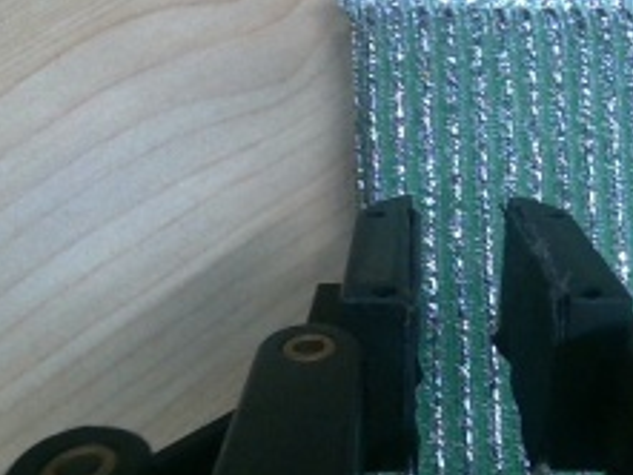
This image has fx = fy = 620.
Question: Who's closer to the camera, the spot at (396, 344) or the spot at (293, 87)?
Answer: The spot at (396, 344) is nearer.

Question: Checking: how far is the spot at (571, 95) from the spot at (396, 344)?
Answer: 9.1 cm or so.

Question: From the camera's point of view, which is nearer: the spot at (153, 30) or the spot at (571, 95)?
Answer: Should be the spot at (571, 95).

